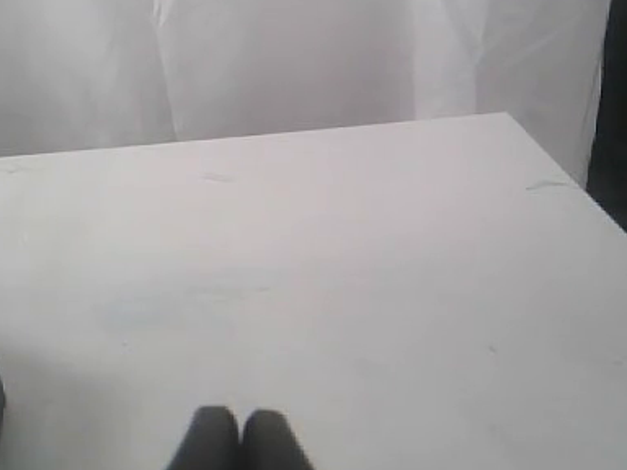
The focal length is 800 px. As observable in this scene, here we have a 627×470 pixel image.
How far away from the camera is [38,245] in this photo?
21.34 inches

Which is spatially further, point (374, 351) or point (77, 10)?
point (77, 10)

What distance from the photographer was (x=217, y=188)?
604 millimetres

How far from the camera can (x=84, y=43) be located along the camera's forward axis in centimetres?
67.9

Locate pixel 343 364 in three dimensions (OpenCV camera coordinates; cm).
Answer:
(1.6, 6.8, 42.1)

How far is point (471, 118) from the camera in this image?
692 mm

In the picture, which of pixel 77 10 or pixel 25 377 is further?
pixel 77 10

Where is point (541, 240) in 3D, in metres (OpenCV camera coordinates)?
(0.140, 0.004, 0.516)

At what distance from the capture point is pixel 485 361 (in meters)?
0.420

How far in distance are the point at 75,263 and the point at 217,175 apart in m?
0.148

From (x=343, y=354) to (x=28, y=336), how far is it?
182mm

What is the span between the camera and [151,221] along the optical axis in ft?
1.856

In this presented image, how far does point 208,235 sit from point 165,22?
0.228 m

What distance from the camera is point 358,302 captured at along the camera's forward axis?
466 millimetres

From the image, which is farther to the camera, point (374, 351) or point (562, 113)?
point (562, 113)

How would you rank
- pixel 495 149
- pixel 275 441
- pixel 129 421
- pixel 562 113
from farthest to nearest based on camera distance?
pixel 562 113 → pixel 495 149 → pixel 129 421 → pixel 275 441

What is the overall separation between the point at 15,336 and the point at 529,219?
1.081 ft

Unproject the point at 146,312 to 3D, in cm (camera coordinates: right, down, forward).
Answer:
(-9.9, 4.6, 46.8)

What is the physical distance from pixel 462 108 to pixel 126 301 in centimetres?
39.0

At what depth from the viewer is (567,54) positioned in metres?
0.719

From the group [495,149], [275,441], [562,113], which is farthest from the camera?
[562,113]

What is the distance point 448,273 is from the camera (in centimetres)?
48.7

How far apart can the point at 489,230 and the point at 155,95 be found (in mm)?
333
